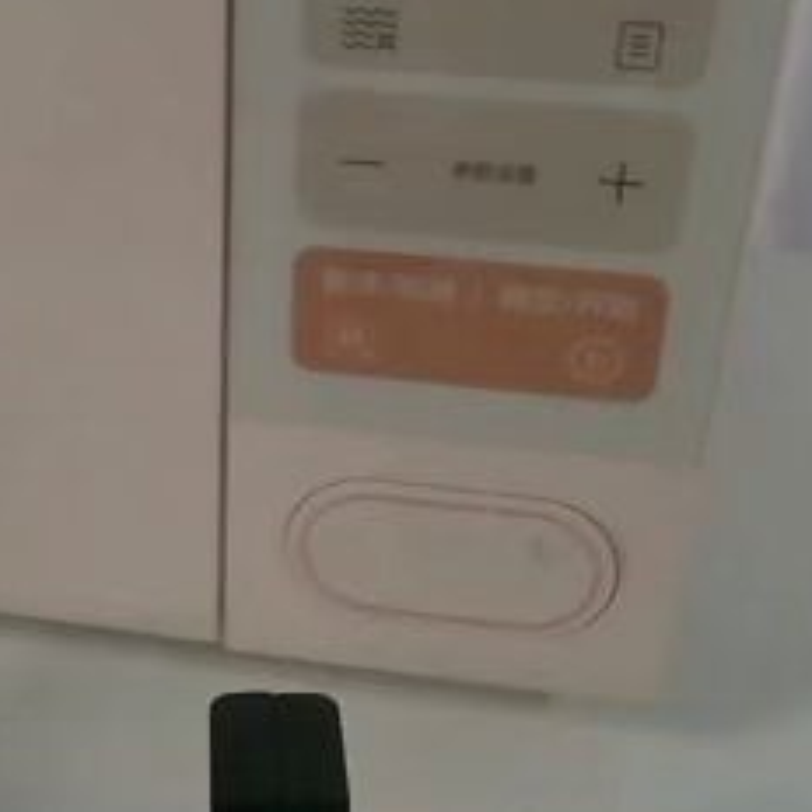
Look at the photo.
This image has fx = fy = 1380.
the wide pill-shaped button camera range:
24 cm.
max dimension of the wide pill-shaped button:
6 cm.
